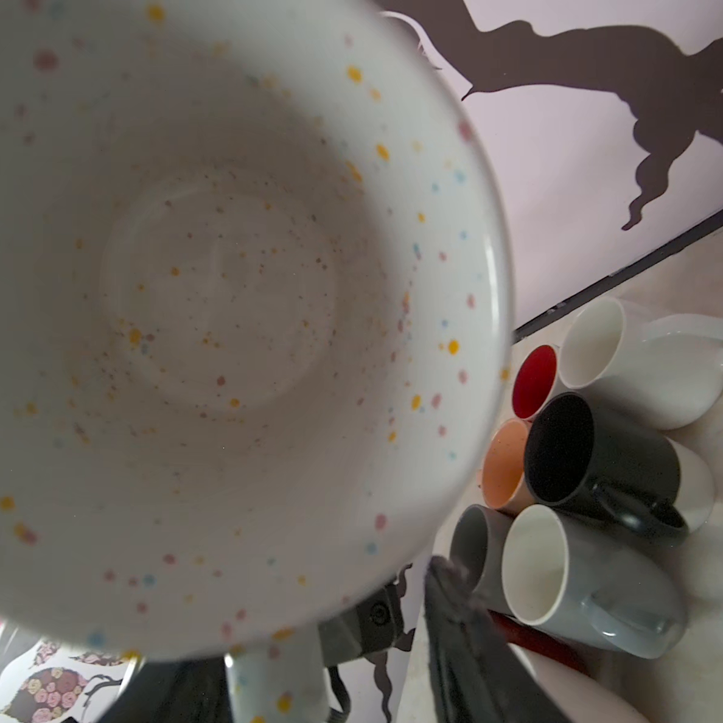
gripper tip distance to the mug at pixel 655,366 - 335 mm
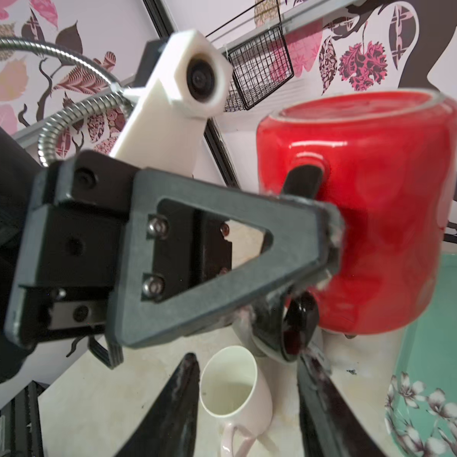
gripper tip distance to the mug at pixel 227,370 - 306 mm
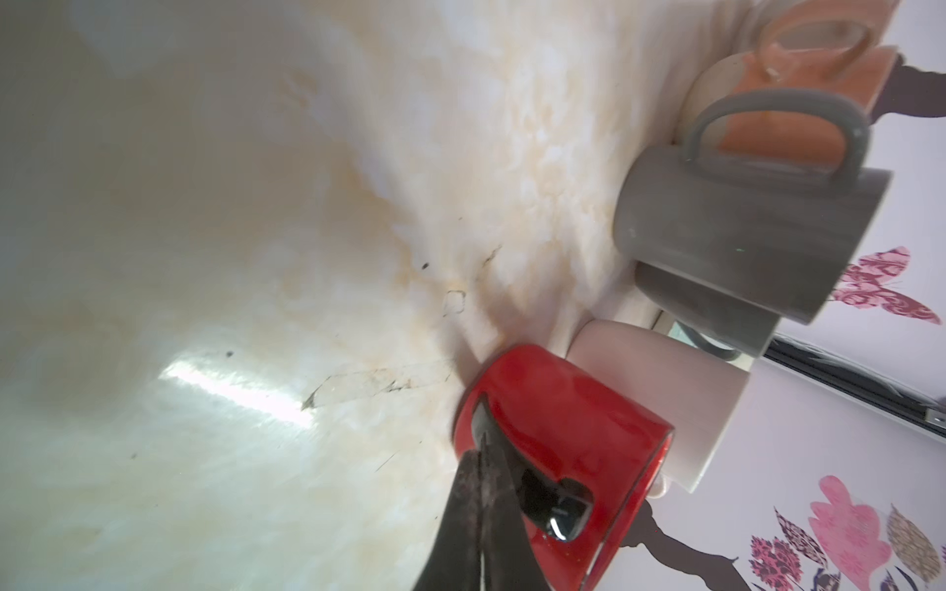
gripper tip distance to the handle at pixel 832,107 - 203 mm
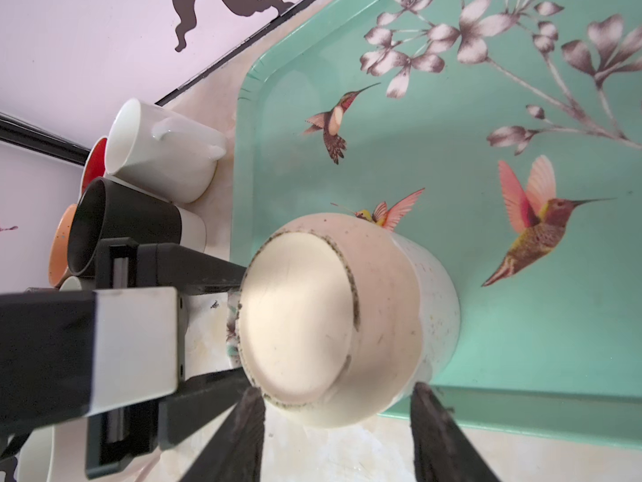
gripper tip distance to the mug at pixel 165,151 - 295 mm
